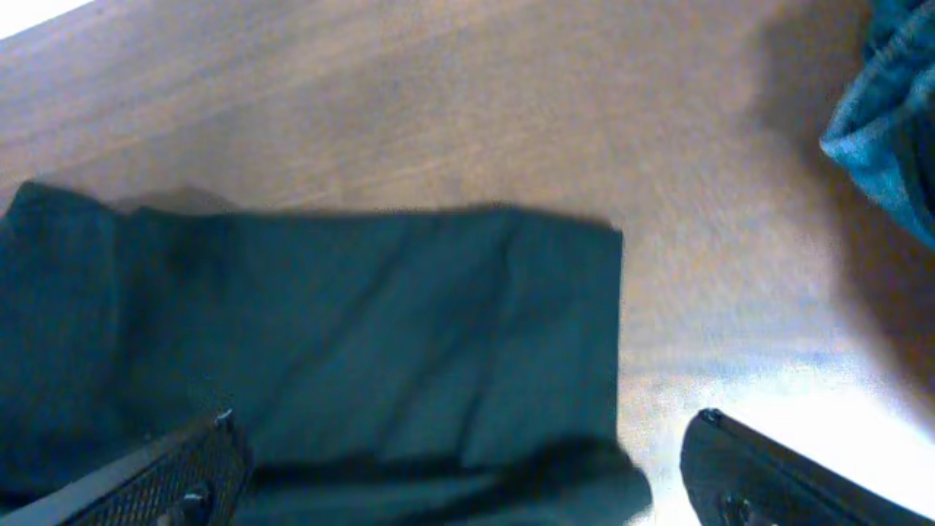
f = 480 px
Is the garment seen at 878,139 horizontally offset to the right of the gripper?
Answer: Yes
Going by the picture alone, is the garment seen at 878,139 up or down from the dark fabric seen at 398,338? One word.
Answer: Up
Is the robot's gripper left of the dark fabric seen at 398,338 in this frame?
Answer: No
